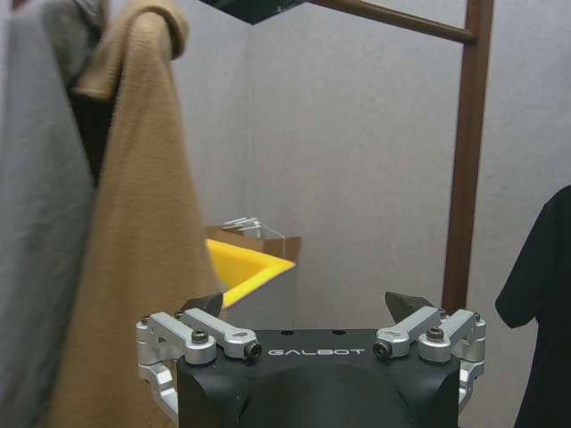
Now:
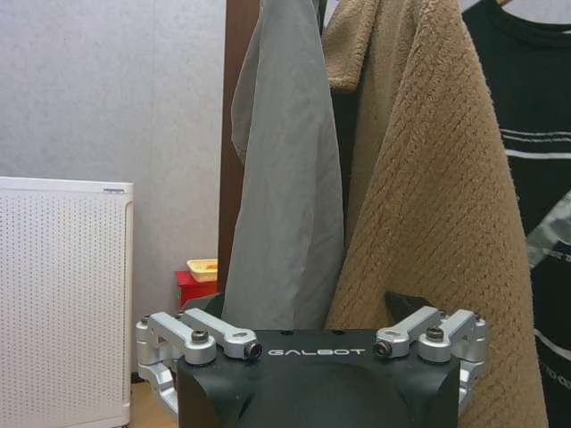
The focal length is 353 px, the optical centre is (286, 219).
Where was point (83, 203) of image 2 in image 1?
out of view
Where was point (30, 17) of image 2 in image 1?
out of view
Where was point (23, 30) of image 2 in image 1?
out of view
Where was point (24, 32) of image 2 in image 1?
out of view
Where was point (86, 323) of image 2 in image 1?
out of view
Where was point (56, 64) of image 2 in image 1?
out of view
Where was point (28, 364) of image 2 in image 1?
out of view
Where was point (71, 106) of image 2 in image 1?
out of view
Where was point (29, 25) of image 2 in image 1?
out of view
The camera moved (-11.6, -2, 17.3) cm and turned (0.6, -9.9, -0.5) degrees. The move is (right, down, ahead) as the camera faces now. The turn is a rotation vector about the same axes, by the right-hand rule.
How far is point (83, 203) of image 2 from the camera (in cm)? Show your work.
Match in image 1: out of view, so can't triangulate
Depth by eye ≈ 127.5 cm
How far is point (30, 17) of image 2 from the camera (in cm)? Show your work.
Match in image 1: out of view, so can't triangulate
Depth by eye ≈ 146.8 cm
